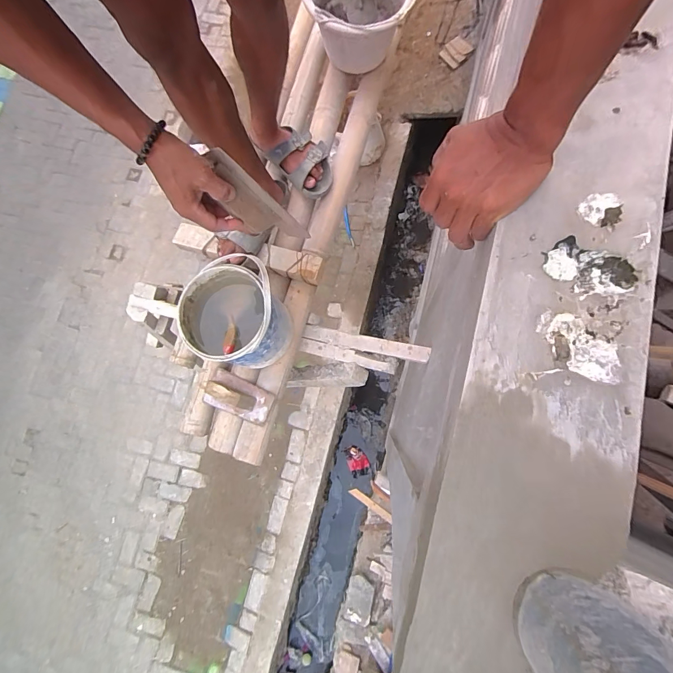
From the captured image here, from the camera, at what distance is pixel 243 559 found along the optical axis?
1.99 m

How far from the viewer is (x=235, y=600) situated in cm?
194.3

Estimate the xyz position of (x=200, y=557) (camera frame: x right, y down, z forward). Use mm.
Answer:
(-722, 1172, 1982)

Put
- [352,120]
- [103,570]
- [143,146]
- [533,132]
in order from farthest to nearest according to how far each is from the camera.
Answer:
1. [103,570]
2. [352,120]
3. [143,146]
4. [533,132]

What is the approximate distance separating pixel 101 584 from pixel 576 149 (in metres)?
2.59

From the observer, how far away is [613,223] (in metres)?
0.32

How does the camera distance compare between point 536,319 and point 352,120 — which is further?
point 352,120

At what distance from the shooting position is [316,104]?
90.7 centimetres

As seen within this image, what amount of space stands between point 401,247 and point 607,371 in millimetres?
2321

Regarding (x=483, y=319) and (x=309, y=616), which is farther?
(x=309, y=616)

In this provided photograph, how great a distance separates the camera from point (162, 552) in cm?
198.8

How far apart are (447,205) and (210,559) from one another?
2.23 m

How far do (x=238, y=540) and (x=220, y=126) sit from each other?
2.01 meters

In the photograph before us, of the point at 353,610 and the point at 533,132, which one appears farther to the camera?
the point at 353,610

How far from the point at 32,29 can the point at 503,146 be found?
0.43 meters

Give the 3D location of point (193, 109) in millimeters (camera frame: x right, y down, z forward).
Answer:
(-236, -373, 614)

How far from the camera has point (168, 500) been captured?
6.780ft

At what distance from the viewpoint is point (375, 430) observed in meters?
2.35

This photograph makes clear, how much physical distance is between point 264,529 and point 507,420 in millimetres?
2020

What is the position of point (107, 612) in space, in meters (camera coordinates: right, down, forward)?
(-1.166, 1.408, 1.904)

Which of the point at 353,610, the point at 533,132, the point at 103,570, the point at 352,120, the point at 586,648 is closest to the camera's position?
the point at 586,648

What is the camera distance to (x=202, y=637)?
1.88 meters

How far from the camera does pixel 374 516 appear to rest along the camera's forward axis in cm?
189.4
